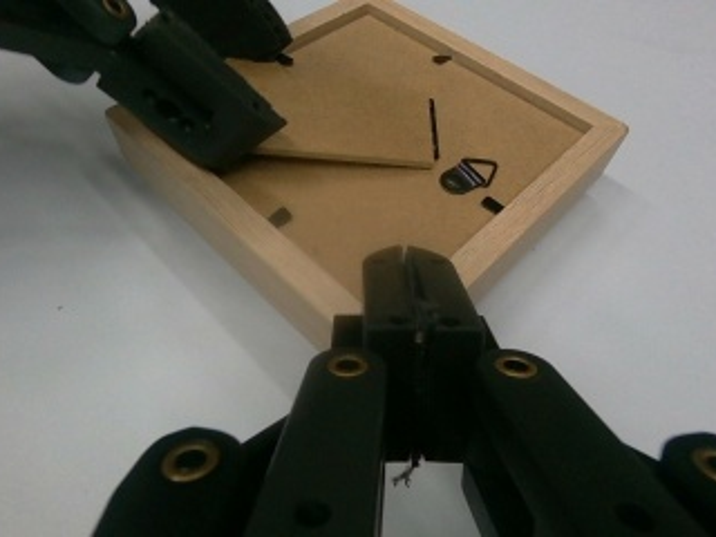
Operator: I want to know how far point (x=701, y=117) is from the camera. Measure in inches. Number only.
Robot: 8.4
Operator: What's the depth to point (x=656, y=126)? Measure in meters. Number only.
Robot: 0.207
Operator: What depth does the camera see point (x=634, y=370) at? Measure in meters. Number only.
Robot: 0.143
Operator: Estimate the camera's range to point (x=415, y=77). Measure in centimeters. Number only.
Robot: 17.4
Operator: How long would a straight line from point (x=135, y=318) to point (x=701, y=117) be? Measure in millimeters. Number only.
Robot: 242
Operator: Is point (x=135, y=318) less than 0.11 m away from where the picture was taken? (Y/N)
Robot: N
